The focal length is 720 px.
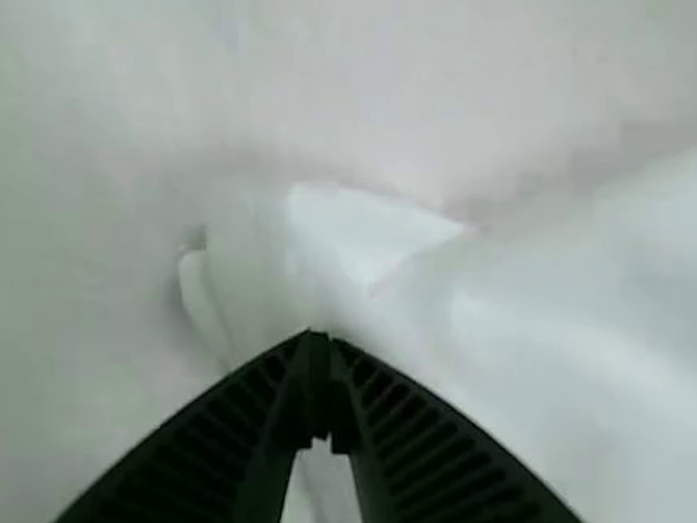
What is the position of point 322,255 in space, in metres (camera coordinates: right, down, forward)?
(-0.005, -0.001, 0.139)

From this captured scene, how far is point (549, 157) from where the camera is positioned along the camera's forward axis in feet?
0.465

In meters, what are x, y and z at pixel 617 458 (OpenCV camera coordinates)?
(0.057, 0.042, 0.153)

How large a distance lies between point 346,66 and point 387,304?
4.8cm

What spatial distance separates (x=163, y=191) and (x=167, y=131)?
0.041 ft

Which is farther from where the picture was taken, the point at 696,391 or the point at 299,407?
the point at 696,391

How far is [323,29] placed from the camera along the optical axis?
0.465ft

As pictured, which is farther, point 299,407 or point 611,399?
point 611,399

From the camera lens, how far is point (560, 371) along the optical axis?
5.84 inches

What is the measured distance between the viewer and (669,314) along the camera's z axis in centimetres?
14.5

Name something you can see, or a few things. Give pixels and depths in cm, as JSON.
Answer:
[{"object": "white shirt", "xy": [621, 347], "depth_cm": 14.7}]

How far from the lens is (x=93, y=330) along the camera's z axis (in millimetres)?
164

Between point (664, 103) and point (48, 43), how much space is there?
12.3cm

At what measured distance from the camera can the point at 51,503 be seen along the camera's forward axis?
0.177m

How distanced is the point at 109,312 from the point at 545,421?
98 mm

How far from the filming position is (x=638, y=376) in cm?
14.9

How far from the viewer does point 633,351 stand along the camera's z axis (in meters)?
0.148
